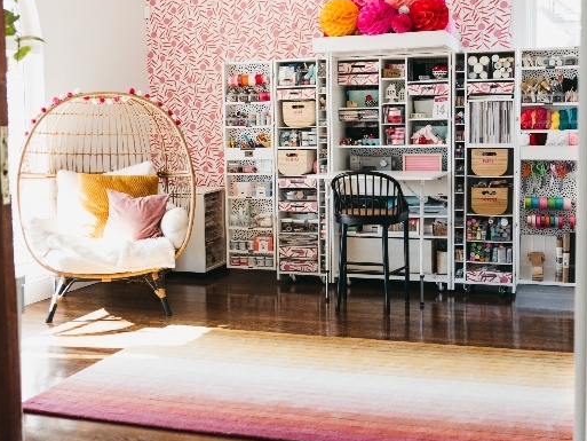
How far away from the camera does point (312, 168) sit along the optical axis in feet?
18.3

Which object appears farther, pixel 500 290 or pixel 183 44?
pixel 183 44

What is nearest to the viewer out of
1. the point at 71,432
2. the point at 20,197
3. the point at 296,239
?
the point at 71,432

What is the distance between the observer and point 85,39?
5.68 m

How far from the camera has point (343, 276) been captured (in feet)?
16.0

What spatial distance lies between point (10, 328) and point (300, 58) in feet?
13.9

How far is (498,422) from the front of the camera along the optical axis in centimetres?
284

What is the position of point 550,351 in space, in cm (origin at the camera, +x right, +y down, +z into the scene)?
(133, 67, 383)

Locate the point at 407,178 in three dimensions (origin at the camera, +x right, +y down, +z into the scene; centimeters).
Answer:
(76, -28, 491)

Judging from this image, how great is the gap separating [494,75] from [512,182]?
758mm

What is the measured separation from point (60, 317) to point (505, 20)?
382cm

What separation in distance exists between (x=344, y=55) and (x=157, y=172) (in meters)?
1.64

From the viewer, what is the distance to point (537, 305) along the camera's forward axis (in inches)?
191

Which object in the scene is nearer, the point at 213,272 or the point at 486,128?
the point at 486,128

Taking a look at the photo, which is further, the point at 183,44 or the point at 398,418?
the point at 183,44

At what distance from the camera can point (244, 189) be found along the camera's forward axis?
595 centimetres

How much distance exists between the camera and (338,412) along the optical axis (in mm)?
2969

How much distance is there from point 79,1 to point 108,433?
3.84 meters

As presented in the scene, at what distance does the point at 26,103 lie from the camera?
5.19 m

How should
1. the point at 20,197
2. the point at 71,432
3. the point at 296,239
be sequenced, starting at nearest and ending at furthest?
the point at 71,432 < the point at 20,197 < the point at 296,239

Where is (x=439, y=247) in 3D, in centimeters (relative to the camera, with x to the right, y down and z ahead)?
(105, 19, 532)

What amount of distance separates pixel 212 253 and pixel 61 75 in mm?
1810

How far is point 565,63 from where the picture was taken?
5.18 metres
